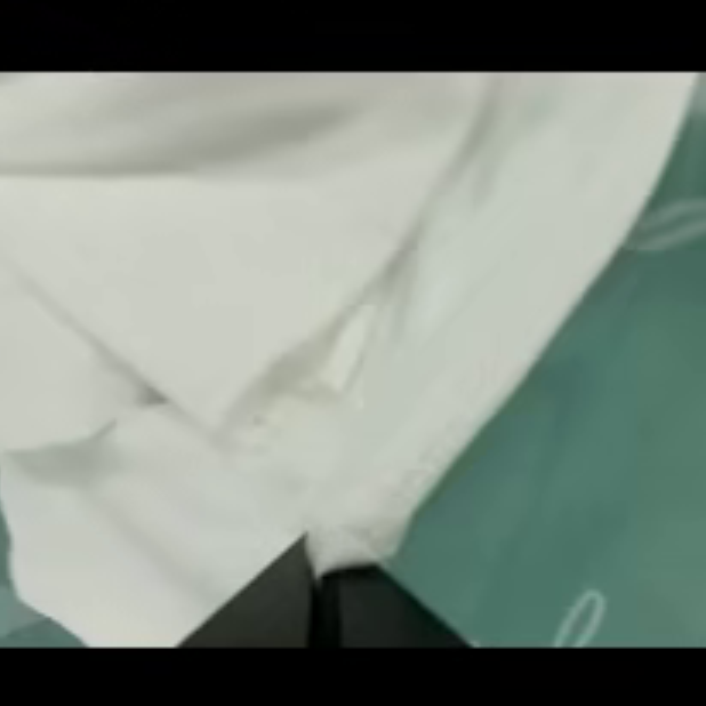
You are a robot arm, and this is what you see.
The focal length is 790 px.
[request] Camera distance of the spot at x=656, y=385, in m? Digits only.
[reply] 0.195
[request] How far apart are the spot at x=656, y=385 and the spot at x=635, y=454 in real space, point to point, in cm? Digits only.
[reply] 1.9
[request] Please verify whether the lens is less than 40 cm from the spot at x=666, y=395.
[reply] Yes.
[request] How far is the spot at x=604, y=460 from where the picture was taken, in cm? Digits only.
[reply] 20.7
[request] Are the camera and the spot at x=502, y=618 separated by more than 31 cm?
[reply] No.
